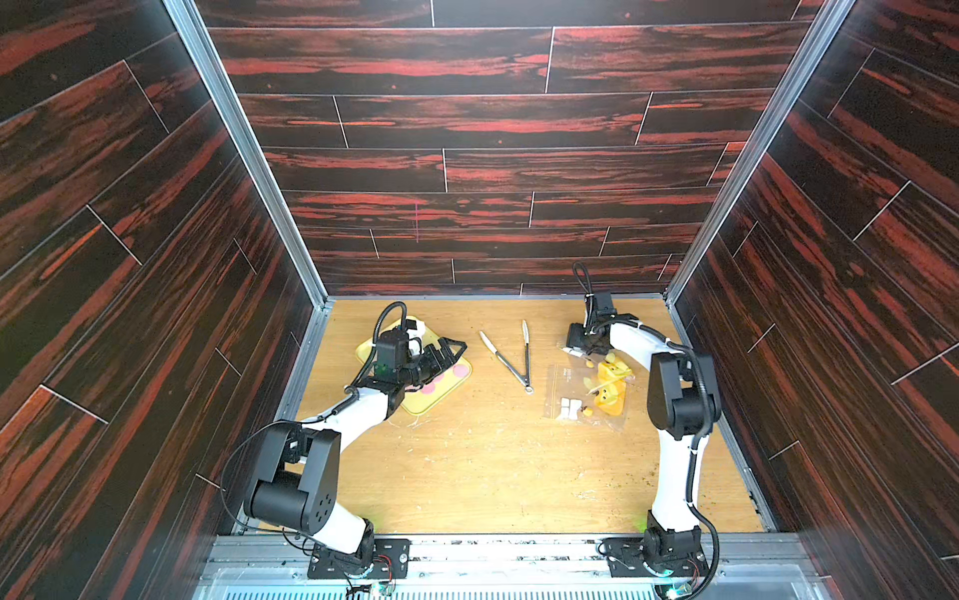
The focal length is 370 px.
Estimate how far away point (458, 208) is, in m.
0.971
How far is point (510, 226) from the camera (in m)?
1.005
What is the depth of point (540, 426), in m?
0.939
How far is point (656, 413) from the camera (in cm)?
60.5
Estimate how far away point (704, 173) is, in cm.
91.9
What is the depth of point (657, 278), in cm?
119.8
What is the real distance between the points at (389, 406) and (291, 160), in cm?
66.1
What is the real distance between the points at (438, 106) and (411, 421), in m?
0.734
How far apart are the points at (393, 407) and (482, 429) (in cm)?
32.1
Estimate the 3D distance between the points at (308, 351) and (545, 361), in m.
0.727
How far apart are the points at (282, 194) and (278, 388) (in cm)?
52.6
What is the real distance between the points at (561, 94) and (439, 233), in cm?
44.8
